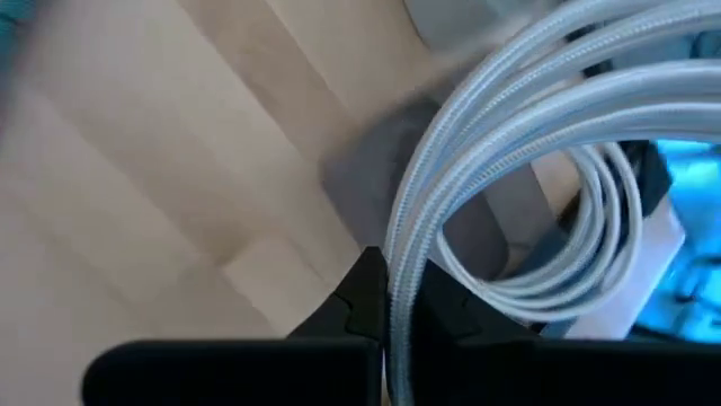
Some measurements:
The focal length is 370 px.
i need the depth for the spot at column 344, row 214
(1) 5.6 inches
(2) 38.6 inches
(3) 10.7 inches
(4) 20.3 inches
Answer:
3
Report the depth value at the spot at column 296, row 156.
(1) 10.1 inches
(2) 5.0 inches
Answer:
1
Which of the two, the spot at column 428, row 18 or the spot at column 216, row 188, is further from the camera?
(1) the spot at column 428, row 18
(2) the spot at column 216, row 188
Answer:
1
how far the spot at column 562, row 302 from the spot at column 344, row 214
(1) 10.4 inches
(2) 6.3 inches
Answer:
2
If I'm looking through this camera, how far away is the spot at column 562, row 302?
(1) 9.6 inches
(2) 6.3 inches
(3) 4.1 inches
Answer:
1
